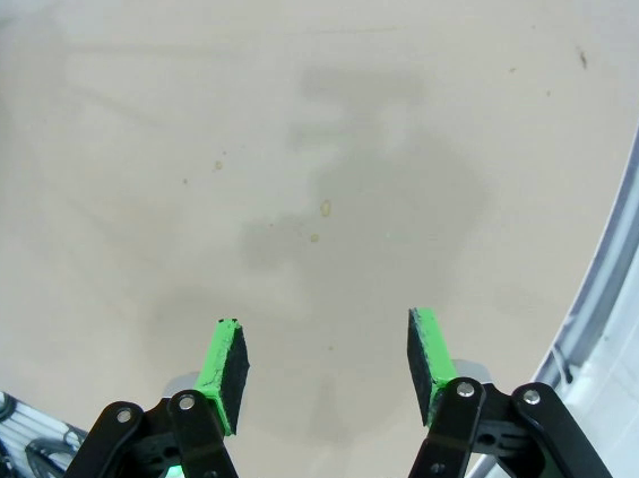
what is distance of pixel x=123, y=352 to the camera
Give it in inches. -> 12.2 inches.
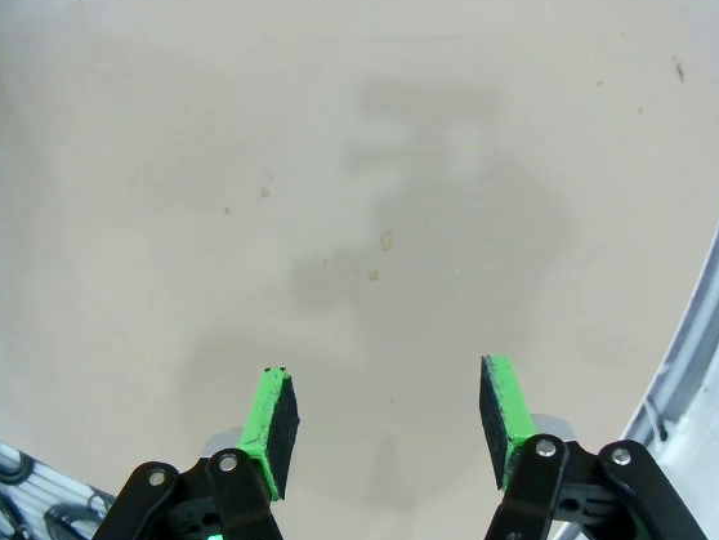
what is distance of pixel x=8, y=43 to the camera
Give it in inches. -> 9.5 inches.
